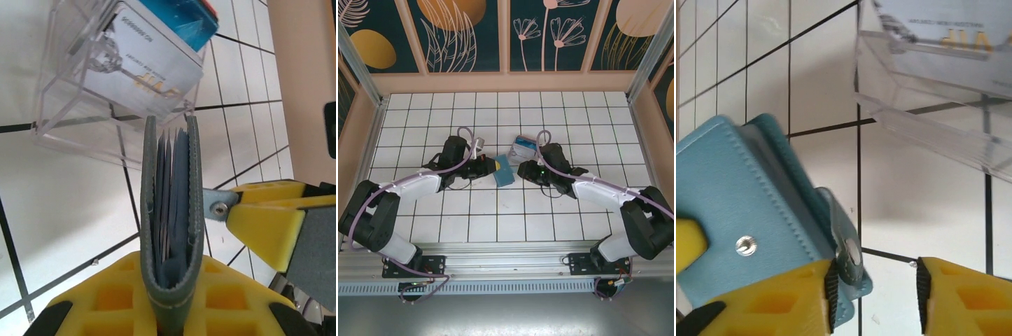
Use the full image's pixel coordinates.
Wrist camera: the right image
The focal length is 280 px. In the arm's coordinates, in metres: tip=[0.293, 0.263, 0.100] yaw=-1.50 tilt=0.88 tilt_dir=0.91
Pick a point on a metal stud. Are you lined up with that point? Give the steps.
Metal stud: pixel (746, 245)
Where the gripper would land if it went straight down: (979, 238)
Error right in the image ≈ -0.060 m
Error up in the image ≈ 0.004 m
Image right, in the arm's axes = (cos(yaw), sin(yaw)) = (cos(-1.50), sin(-1.50)) = (0.071, -0.997)
Image up, in the arm's axes = (-sin(yaw), cos(yaw)) = (0.997, 0.071)
Move = error right × image right + error up × image up = -0.060 × (0.071, -0.997) + 0.004 × (0.997, 0.071) = (0.000, 0.060) m
Target = tip + move = (0.293, 0.263) + (0.000, 0.060) = (0.293, 0.323) m
Length of the move = √(0.000² + 0.060²) = 0.060 m
Lined up (within 0.02 m)? 0.060 ≥ 0.02, so no
